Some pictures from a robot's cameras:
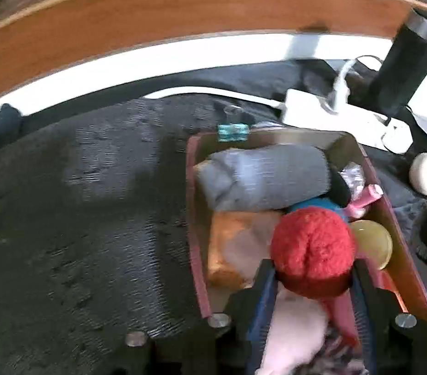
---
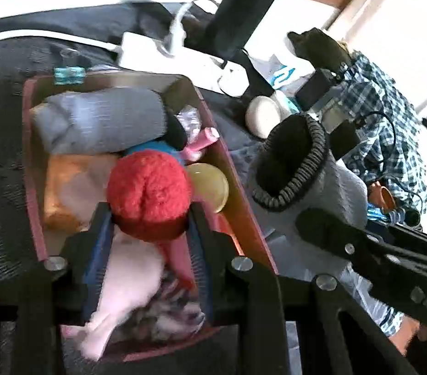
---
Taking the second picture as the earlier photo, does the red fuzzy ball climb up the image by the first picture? no
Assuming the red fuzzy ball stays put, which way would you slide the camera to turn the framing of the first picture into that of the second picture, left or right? right
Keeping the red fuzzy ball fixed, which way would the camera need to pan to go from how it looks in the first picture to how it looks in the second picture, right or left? right
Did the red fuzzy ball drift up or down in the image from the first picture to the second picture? up
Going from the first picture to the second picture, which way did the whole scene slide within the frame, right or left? left
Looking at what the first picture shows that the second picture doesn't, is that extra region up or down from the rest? up
